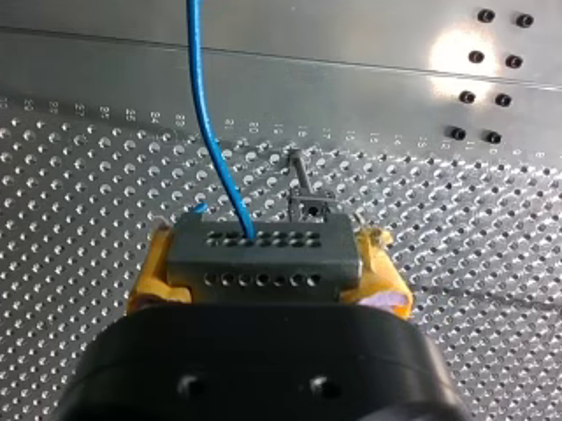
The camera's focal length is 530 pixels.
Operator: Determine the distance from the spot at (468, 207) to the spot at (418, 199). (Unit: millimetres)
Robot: ~46mm
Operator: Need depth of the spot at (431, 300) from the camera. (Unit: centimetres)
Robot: Roughly 51.7cm from the viewpoint.
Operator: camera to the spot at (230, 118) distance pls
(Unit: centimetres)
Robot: 45.1cm, roughly.
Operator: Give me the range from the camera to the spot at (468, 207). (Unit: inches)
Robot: The spot at (468, 207) sits about 19.0in away.
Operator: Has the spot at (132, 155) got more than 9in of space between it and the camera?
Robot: yes
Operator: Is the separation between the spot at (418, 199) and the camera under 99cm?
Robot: yes
